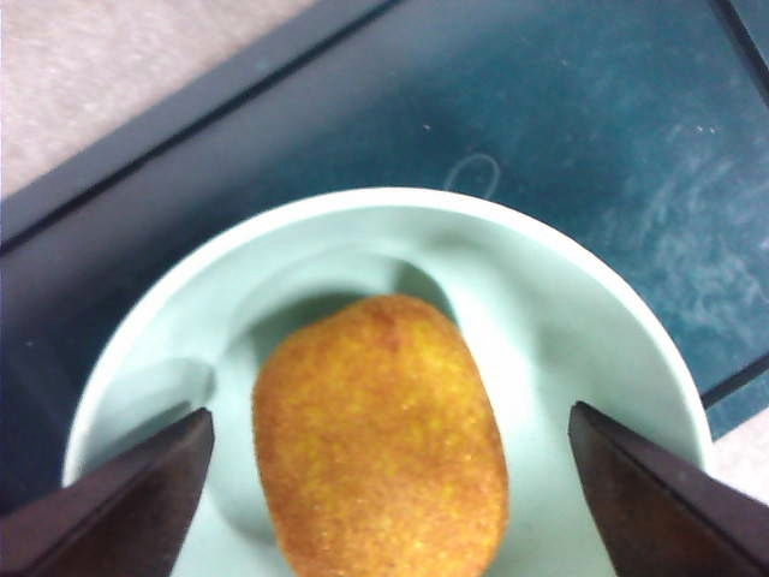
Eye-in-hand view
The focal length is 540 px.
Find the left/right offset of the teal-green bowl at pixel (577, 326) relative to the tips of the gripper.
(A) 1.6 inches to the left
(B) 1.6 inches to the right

(B) 1.6 inches to the right

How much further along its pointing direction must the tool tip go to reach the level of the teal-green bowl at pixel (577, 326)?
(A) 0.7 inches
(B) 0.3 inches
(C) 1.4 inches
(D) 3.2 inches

(B) 0.3 inches

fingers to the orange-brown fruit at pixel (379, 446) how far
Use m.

0.015 meters.

